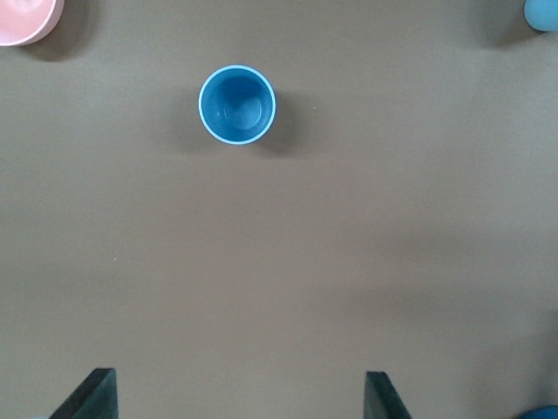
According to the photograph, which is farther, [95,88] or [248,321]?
[248,321]

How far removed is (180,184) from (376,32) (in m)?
0.310

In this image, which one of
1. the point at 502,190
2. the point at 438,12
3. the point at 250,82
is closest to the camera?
the point at 250,82

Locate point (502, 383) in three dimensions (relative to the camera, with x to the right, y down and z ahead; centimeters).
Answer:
(32.6, 25.4, 60.5)

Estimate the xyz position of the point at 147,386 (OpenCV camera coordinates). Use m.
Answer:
(-0.196, 0.265, 0.615)

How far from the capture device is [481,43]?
1.713ft

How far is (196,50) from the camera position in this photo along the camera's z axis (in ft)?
1.733

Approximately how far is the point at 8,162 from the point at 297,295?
429 millimetres

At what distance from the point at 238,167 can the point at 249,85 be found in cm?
10.8

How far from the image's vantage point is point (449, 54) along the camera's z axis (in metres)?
0.525

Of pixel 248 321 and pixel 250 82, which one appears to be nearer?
pixel 250 82

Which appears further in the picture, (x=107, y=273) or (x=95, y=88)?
(x=107, y=273)

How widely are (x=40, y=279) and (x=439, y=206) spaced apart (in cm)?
55.9

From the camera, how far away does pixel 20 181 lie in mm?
561

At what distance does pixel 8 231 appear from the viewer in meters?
0.574

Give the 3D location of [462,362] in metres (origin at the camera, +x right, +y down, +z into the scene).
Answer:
(0.264, 0.221, 0.600)

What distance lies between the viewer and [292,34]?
1.717 ft

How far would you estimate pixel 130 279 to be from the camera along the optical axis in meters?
0.584

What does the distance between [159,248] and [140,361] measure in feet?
0.587

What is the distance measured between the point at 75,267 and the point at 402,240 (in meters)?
0.452

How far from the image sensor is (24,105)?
54.2 cm

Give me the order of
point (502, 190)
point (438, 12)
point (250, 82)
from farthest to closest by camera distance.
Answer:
point (502, 190) > point (438, 12) > point (250, 82)

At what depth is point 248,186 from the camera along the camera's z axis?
0.558m
